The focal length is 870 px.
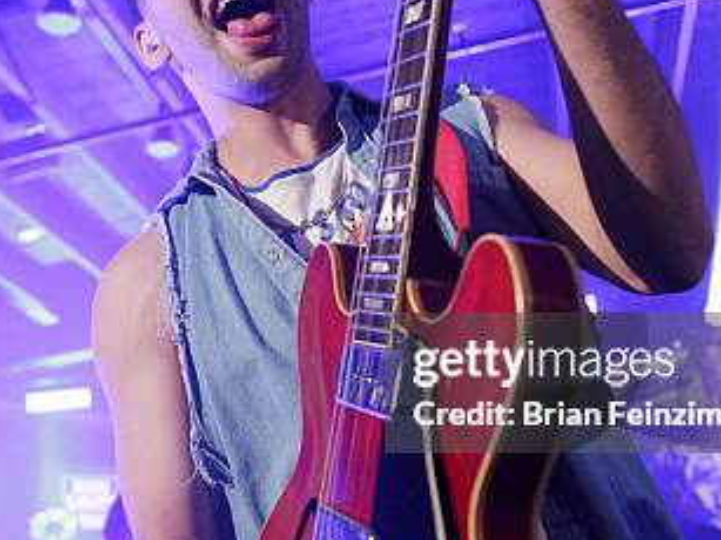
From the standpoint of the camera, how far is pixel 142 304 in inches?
70.1

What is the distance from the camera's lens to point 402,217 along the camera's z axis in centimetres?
112

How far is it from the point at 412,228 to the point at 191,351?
0.68 m

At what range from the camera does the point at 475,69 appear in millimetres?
7872

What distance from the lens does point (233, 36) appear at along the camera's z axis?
1.74 meters

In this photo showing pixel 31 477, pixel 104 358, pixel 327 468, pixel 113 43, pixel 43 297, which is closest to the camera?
pixel 327 468

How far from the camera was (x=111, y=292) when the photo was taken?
1839mm

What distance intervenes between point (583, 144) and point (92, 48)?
6.49m

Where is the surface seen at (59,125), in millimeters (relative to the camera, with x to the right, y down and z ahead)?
(-2809, -1348, 7820)

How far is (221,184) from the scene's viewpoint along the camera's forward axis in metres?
1.66

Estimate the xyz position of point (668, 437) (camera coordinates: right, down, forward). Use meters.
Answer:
(2.90, 1.59, 8.86)

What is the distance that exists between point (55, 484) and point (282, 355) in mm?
15540

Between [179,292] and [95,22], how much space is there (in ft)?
18.4

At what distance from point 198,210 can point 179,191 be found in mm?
69

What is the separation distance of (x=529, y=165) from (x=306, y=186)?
1.36 feet

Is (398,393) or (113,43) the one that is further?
(113,43)

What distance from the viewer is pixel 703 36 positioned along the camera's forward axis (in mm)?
7963

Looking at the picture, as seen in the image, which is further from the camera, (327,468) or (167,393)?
(167,393)

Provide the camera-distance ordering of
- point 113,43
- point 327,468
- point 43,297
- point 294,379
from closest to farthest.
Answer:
point 327,468
point 294,379
point 113,43
point 43,297

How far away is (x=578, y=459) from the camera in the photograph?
1185mm

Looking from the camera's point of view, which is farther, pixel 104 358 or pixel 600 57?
pixel 104 358

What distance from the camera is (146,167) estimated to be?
897 centimetres

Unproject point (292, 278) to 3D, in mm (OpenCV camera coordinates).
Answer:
(-121, 14, 1516)
